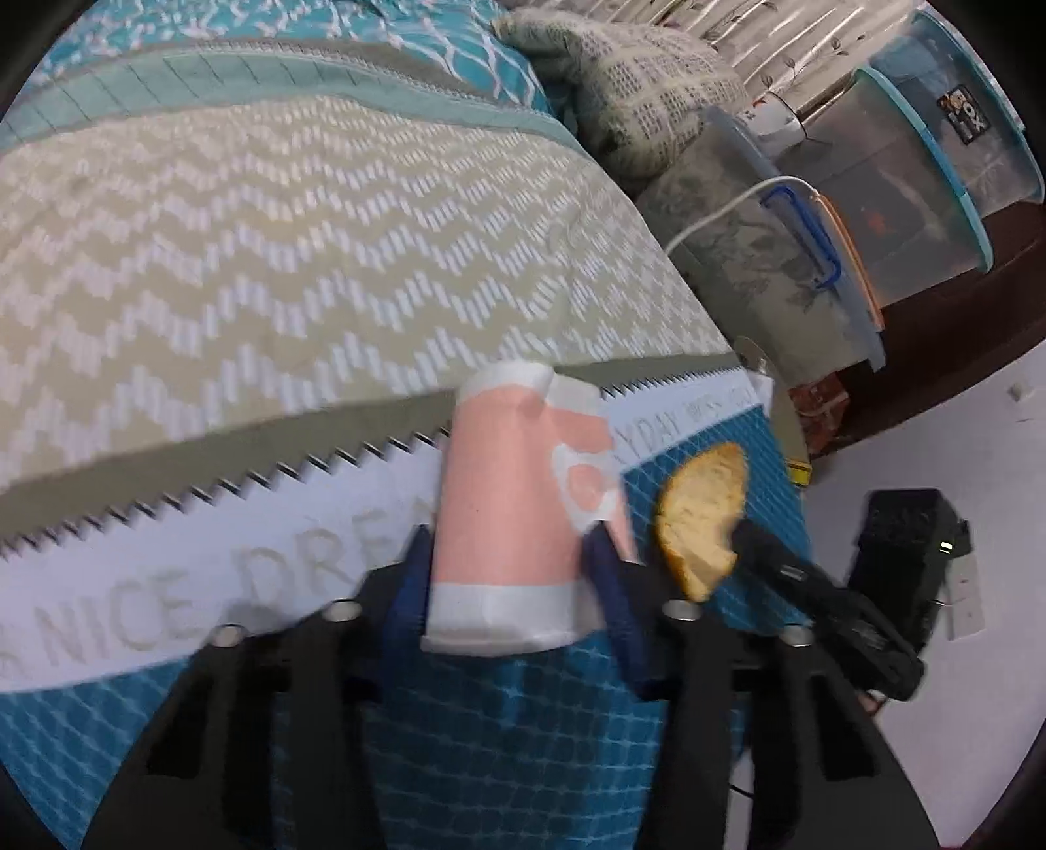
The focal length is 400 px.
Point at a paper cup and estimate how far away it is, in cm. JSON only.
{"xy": [516, 510], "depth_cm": 11.3}
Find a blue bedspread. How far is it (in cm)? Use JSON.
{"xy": [497, 752], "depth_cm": 10.7}
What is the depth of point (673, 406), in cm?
25.3
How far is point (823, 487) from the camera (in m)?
0.989
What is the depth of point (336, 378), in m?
0.131
